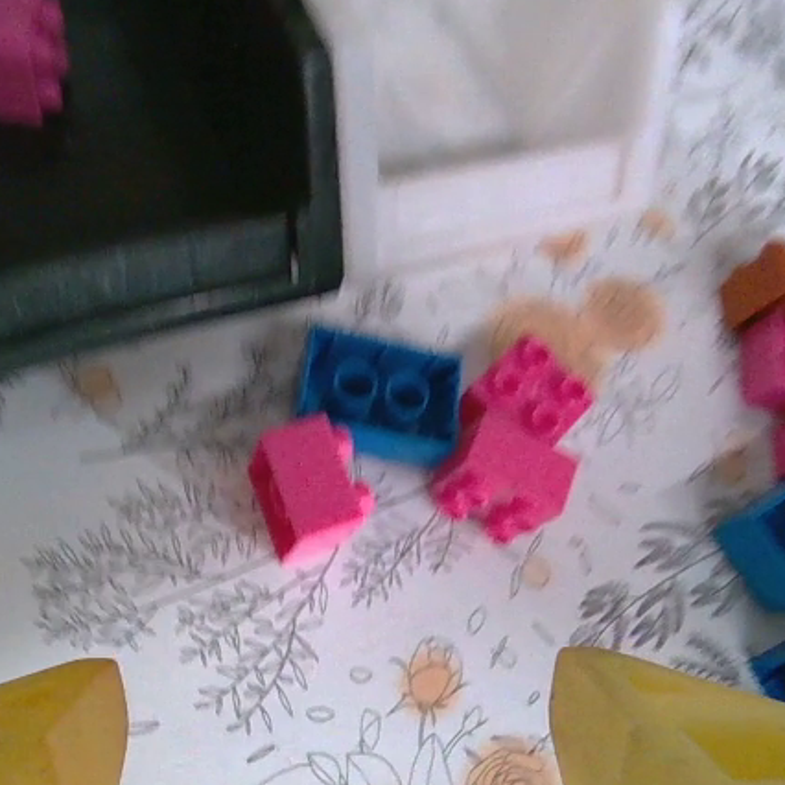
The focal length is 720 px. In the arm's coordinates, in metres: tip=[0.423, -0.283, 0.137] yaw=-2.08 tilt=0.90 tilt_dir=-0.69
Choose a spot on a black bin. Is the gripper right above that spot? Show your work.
Black bin: at (100, 168)
Where the gripper would land: (246, 724)
Error right in the picture ≈ -0.058 m
Error up in the picture ≈ 0.173 m
Picture right, in the arm's axes = (cos(yaw), sin(yaw)) = (cos(-2.08), sin(-2.08)) = (-0.487, -0.873)
Picture up, in the arm's axes = (-sin(yaw), cos(yaw)) = (0.873, -0.487)
Move = error right · picture right + error up · picture up = -0.058 · (-0.487, -0.873) + 0.173 · (0.873, -0.487) = (0.179, -0.034) m
Target = tip + move = (0.423, -0.283) + (0.179, -0.034) = (0.602, -0.317) m
Length of the move = √(0.179² + (-0.034)²) = 0.182 m
Lined up (within 0.02 m)? 0.182 ≥ 0.02, so no
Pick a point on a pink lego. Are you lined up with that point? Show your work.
Pink lego: at (15, 46)
Where the gripper would land: (246, 724)
Error right in the picture ≈ -0.082 m
Error up in the picture ≈ 0.189 m
Picture right, in the arm's axes = (cos(yaw), sin(yaw)) = (cos(-2.08), sin(-2.08)) = (-0.487, -0.873)
Picture up, in the arm's axes = (-sin(yaw), cos(yaw)) = (0.873, -0.487)
Move = error right · picture right + error up · picture up = -0.082 · (-0.487, -0.873) + 0.189 · (0.873, -0.487) = (0.205, -0.020) m
Target = tip + move = (0.423, -0.283) + (0.205, -0.020) = (0.628, -0.303) m
Length of the move = √(0.205² + (-0.020)²) = 0.206 m
Lined up (within 0.02 m)? 0.206 ≥ 0.02, so no
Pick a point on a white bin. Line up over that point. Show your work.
White bin: at (503, 113)
Where the gripper would land: (246, 724)
Error right in the picture ≈ 0.096 m
Error up in the picture ≈ 0.231 m
Picture right, in the arm's axes = (cos(yaw), sin(yaw)) = (cos(-2.08), sin(-2.08)) = (-0.487, -0.873)
Picture up, in the arm's axes = (-sin(yaw), cos(yaw)) = (0.873, -0.487)
Move = error right · picture right + error up · picture up = 0.096 · (-0.487, -0.873) + 0.231 · (0.873, -0.487) = (0.155, -0.196) m
Target = tip + move = (0.423, -0.283) + (0.155, -0.196) = (0.578, -0.479) m
Length of the move = √(0.155² + (-0.196)²) = 0.250 m
Lined up already (within 0.02 m)? 0.250 ≥ 0.02, so no
